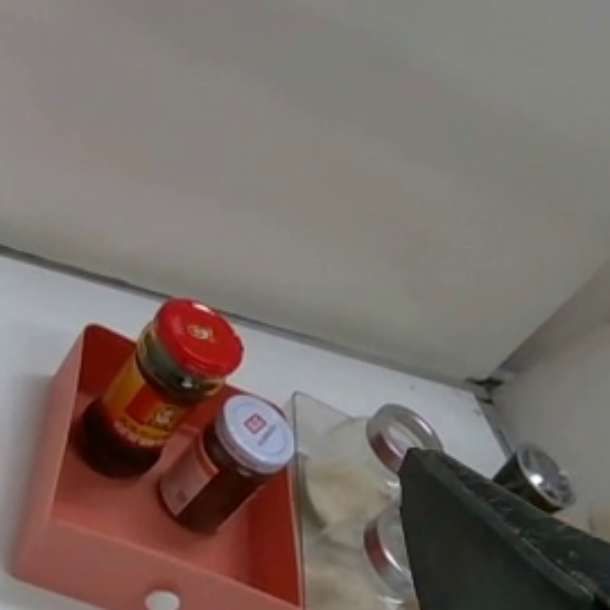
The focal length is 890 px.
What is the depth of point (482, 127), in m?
0.80
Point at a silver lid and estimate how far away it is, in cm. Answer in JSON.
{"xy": [398, 430], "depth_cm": 69.6}
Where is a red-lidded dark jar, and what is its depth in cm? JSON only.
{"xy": [188, 351], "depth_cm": 56.9}
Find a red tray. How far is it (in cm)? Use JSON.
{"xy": [102, 543], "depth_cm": 52.3}
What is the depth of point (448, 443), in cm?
93.7
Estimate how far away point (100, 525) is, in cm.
61.2
